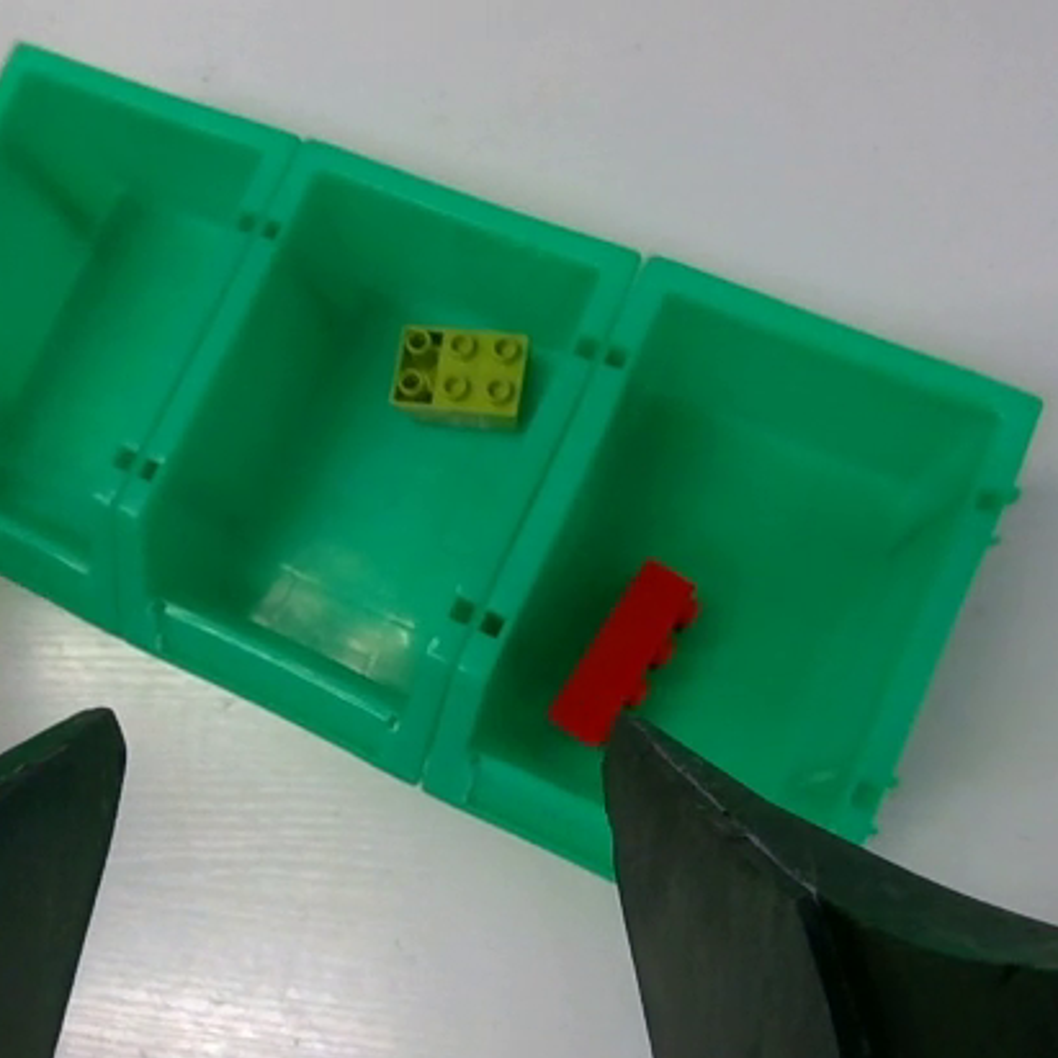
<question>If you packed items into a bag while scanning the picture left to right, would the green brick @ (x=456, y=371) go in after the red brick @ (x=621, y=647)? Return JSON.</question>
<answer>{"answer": "no"}</answer>
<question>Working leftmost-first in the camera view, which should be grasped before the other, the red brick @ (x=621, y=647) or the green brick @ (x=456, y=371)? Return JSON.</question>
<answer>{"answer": "the green brick"}</answer>
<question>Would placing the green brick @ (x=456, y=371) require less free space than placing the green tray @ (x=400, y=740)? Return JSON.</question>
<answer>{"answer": "yes"}</answer>
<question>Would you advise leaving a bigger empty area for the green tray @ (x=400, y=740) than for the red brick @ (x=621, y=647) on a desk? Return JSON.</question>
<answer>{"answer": "yes"}</answer>
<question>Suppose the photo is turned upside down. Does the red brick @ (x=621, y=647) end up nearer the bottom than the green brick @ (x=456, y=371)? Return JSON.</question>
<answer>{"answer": "no"}</answer>
